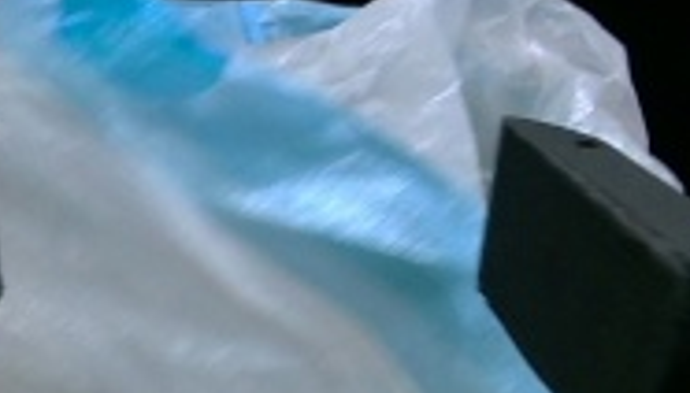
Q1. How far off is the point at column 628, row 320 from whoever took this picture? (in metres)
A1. 0.089 meters

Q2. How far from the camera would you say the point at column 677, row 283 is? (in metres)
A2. 0.082 meters

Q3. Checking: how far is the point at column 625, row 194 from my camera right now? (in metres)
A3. 0.096 meters

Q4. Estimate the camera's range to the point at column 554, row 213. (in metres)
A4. 0.103 meters

